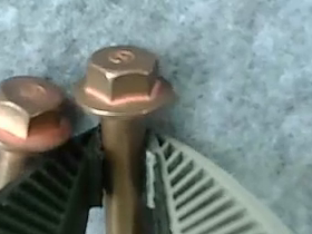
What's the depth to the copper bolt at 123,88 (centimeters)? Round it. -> 10 cm
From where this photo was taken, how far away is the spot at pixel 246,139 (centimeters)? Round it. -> 12 cm
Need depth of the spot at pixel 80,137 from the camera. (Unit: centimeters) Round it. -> 12 cm
